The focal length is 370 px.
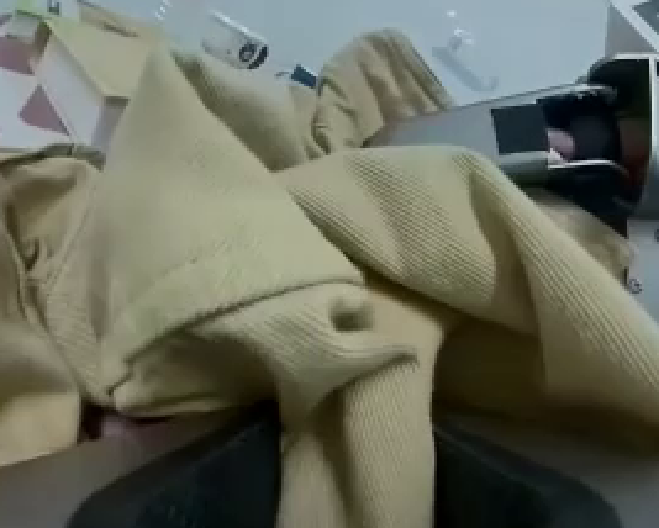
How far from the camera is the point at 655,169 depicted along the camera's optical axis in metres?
0.101

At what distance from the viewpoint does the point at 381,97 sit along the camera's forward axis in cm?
17.6

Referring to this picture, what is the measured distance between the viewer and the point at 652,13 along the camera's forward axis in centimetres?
10.4

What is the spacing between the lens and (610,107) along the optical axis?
4.89 inches

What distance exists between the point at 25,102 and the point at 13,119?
31 millimetres

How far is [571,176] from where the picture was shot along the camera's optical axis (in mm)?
129

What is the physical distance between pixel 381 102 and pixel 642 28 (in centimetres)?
12.3

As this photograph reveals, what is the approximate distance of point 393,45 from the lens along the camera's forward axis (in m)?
0.174

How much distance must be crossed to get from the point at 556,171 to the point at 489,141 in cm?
2.9

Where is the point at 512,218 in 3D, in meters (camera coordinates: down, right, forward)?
(-0.010, 0.044, 0.085)

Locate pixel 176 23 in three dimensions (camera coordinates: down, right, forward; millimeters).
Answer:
(-392, -255, 516)

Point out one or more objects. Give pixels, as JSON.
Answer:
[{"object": "yellow cloth", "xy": [361, 521]}]

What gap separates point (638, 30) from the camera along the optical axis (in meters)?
0.104

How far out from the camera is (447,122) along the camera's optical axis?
5.54 inches
